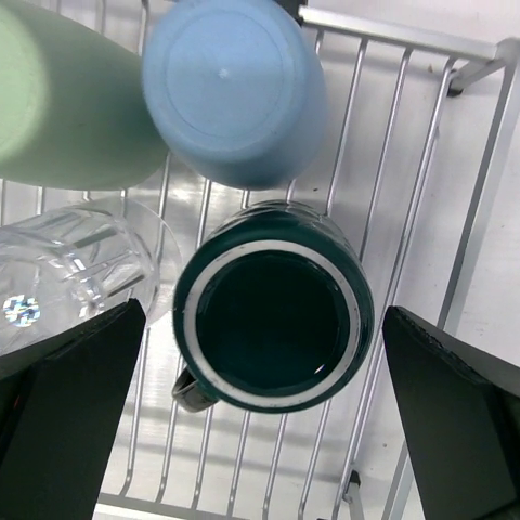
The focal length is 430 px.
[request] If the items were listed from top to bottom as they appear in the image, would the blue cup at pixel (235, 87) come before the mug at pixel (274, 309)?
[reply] Yes.
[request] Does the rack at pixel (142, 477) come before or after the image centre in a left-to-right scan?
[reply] Before.
